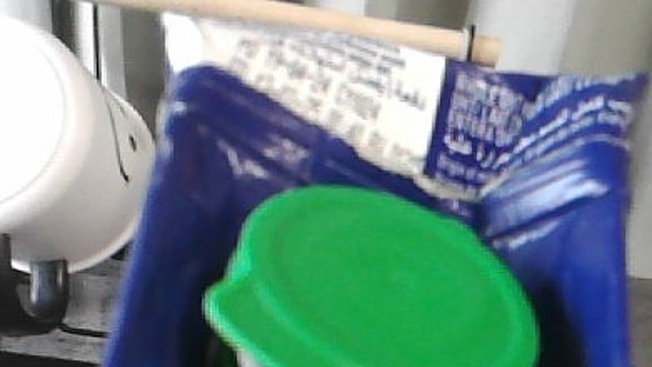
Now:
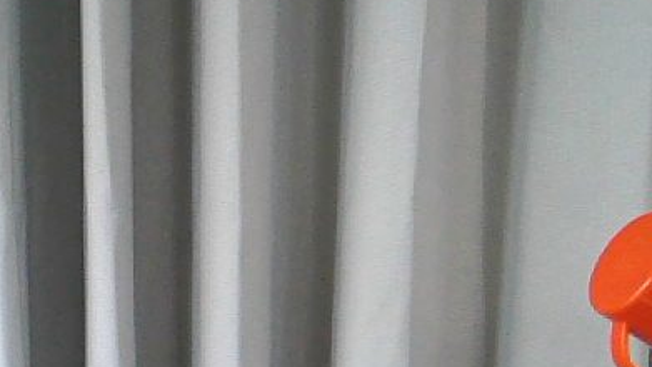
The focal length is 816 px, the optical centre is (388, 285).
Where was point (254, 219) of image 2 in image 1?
out of view
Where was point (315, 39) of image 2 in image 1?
out of view
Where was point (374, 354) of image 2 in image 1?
out of view
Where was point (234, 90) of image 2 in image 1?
out of view
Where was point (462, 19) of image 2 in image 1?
out of view
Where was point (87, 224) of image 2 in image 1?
out of view
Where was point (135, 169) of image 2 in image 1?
out of view
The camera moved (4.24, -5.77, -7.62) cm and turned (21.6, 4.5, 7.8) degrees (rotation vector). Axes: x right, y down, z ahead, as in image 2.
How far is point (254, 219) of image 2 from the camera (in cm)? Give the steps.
Same point in image 1: out of view, so can't triangulate
Depth by eye ≈ 56.8 cm
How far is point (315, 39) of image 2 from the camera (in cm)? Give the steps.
Same point in image 1: out of view, so can't triangulate
Depth by eye ≈ 58.9 cm
